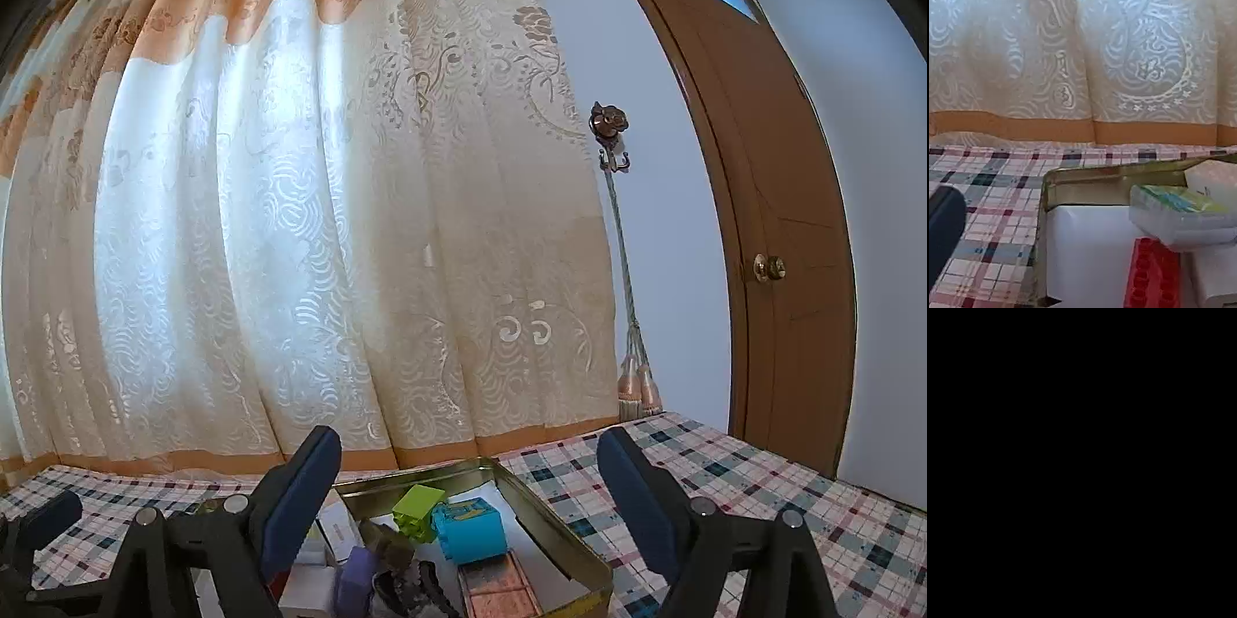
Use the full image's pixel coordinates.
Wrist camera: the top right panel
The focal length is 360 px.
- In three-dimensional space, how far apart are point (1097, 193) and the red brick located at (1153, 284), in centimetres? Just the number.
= 10.6
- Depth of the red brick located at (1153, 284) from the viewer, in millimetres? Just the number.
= 200
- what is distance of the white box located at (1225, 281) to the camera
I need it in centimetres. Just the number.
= 19.2
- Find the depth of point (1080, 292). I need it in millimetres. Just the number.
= 219
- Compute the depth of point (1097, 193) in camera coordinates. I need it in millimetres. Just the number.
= 291
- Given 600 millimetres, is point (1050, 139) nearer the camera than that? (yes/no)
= yes
